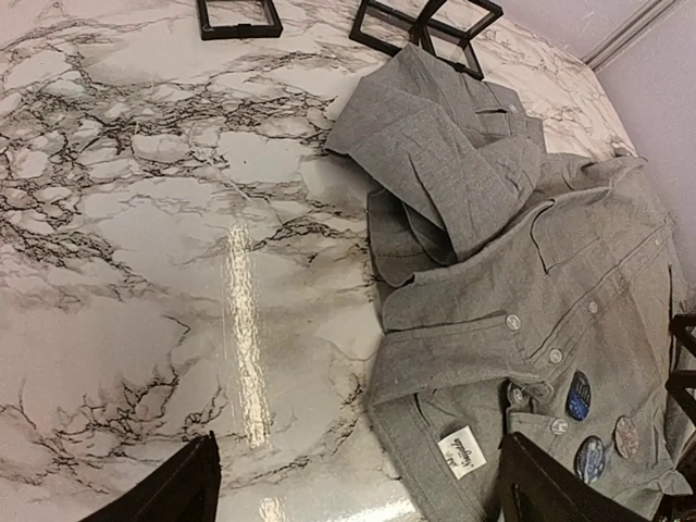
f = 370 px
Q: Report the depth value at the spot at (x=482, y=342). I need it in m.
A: Estimated at 0.233 m.
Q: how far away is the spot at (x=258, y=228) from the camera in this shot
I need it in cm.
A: Its depth is about 21.2 cm.
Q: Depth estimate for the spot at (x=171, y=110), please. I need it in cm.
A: Estimated at 21.4 cm.
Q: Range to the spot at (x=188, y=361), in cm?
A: 17.4 cm, roughly.
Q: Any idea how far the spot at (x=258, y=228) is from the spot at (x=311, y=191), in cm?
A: Around 4.5 cm, point to point.
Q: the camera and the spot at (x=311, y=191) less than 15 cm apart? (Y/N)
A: N
